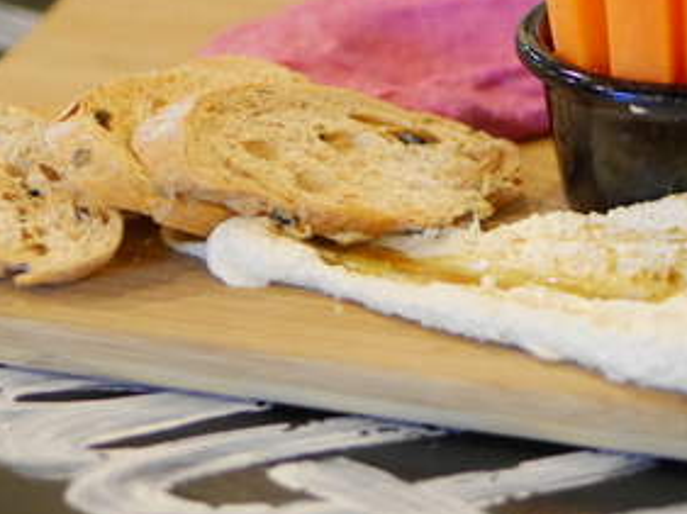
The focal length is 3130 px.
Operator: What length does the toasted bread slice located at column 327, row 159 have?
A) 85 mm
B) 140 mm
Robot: A
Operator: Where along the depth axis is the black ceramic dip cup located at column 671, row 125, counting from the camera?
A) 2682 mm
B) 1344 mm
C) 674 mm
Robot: C
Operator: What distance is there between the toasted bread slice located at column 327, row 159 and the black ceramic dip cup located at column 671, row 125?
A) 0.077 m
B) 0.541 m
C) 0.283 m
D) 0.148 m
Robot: A
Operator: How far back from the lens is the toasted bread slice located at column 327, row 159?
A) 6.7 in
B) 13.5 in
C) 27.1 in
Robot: C
